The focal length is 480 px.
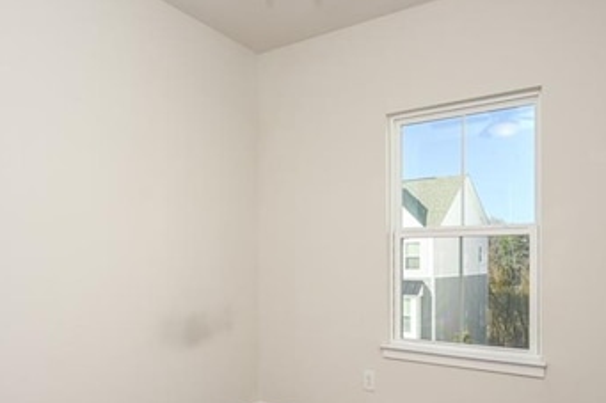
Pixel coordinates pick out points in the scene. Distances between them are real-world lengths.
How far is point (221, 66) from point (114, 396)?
7.46 ft

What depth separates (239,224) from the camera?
354 cm

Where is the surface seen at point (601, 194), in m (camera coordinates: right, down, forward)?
(1.51, -0.02, 2.51)

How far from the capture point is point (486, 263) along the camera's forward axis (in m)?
2.85

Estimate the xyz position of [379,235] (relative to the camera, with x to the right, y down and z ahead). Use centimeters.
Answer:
(50, 24, 319)

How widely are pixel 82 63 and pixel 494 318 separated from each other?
2.67 meters

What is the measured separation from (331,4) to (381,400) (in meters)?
2.52

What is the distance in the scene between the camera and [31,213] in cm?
229

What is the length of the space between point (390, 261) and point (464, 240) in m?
0.48

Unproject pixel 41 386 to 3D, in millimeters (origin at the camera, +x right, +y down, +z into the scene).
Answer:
(-1269, 901, 2228)

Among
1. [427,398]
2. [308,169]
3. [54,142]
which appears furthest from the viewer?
[308,169]

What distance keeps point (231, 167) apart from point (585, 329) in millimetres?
2412

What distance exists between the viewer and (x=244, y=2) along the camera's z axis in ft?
10.3

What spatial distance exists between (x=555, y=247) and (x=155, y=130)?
2.36 metres

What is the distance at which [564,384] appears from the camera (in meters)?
2.48

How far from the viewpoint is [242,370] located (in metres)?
3.42

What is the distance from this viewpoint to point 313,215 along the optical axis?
346cm

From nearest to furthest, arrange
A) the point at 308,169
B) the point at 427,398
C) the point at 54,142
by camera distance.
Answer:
the point at 54,142 < the point at 427,398 < the point at 308,169

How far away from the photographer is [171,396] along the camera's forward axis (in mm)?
2860

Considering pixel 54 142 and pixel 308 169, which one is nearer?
pixel 54 142

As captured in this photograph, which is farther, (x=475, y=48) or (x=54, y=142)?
(x=475, y=48)

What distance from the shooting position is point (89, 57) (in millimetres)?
2651

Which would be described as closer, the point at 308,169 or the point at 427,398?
the point at 427,398
